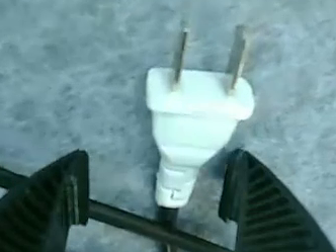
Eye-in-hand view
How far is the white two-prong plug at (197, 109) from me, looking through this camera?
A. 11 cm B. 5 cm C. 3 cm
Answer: A
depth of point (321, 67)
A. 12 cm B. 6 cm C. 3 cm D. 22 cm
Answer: A
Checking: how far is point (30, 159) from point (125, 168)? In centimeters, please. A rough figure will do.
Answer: 3 cm.
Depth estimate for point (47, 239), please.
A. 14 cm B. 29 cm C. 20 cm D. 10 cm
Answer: D
